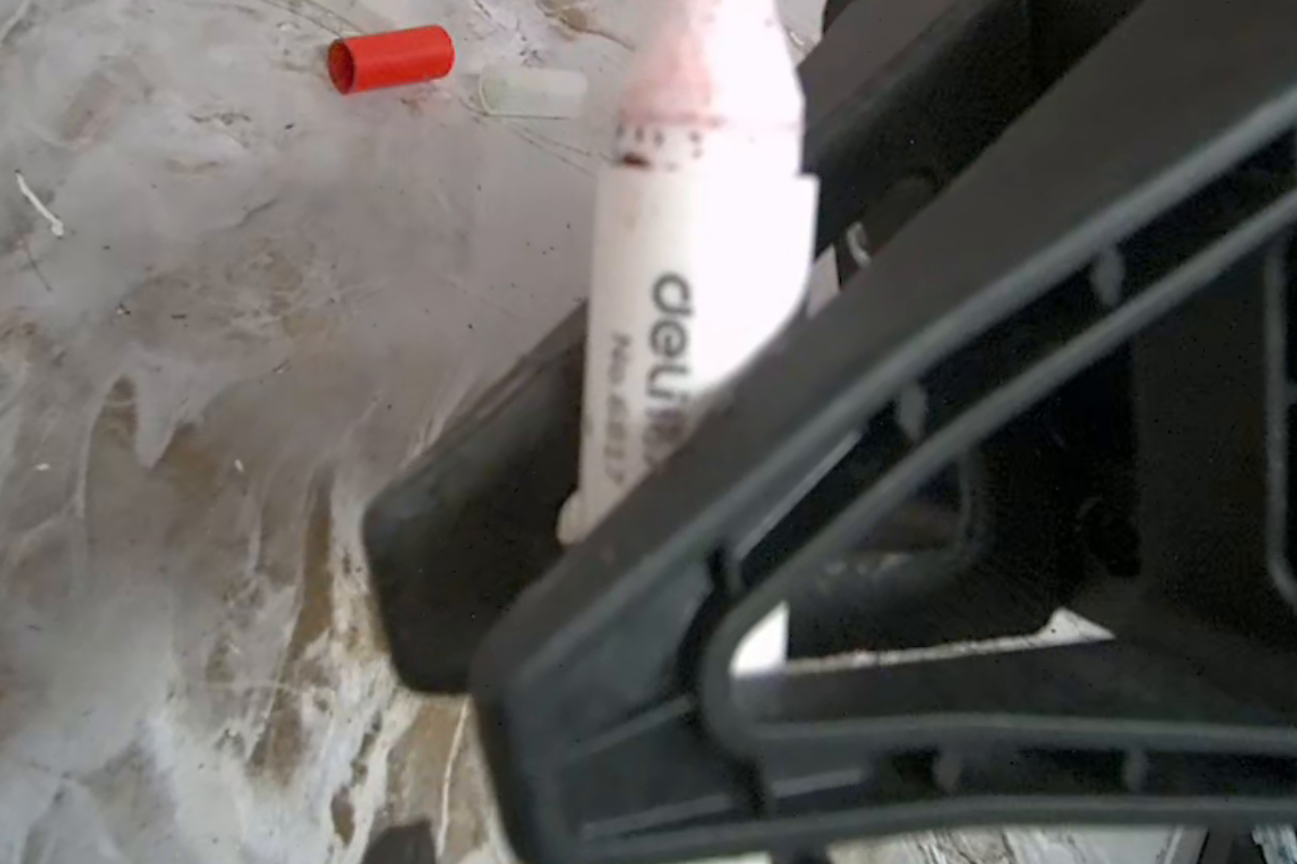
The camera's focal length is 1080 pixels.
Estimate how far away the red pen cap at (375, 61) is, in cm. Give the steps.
Actual size ≈ 4.0 cm
Edge pixels: (329, 69), (455, 50)
Size in the image = √((455 − 329)² + (69 − 50)²) = 127 px
Distance = focal length × actual size ÷ size in the image = 1080 × 4.0 ÷ 127 = 34.0 cm
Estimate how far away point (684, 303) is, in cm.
7.1
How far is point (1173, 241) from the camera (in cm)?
7.5
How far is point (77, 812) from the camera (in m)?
0.195
